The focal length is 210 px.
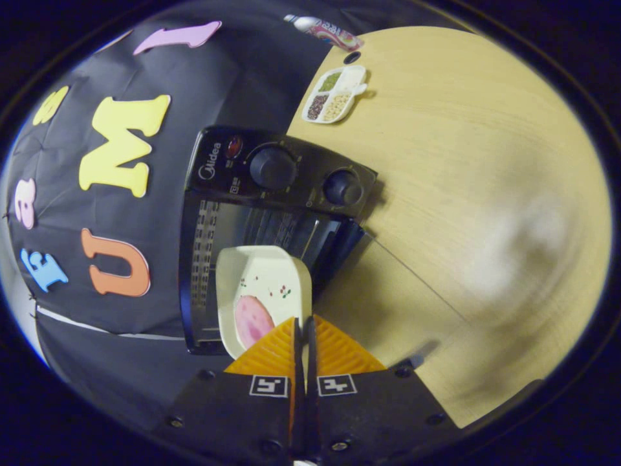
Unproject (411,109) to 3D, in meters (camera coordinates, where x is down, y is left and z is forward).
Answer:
(-0.176, -0.128, 0.192)

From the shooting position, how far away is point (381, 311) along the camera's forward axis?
0.209m

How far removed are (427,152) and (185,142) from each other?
0.585 metres

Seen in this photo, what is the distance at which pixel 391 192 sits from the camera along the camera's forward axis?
0.723 ft

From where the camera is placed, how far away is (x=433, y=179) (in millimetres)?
176

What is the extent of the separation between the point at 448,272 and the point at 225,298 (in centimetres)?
25.4

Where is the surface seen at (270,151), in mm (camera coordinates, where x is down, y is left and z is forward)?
(-67, 29, 137)

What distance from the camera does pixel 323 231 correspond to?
0.237m

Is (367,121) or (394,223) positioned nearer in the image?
(394,223)

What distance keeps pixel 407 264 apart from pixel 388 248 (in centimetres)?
3.2

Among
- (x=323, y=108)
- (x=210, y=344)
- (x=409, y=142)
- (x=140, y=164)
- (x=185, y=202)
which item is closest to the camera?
(x=185, y=202)

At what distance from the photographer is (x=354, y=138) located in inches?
10.75

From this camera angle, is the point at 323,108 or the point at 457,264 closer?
the point at 457,264

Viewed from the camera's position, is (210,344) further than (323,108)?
No

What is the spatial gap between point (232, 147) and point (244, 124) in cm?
49.0

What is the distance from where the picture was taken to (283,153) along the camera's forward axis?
14.1 cm

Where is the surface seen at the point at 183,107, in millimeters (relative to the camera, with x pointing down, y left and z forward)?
(-404, 348, 390)

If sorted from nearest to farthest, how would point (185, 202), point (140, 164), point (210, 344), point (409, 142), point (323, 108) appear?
1. point (185, 202)
2. point (409, 142)
3. point (210, 344)
4. point (323, 108)
5. point (140, 164)

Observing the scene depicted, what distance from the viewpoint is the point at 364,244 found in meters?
0.245

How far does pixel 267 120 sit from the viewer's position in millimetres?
517

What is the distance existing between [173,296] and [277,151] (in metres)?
0.815

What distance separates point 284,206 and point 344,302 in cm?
17.0

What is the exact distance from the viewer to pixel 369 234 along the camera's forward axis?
24.0 cm
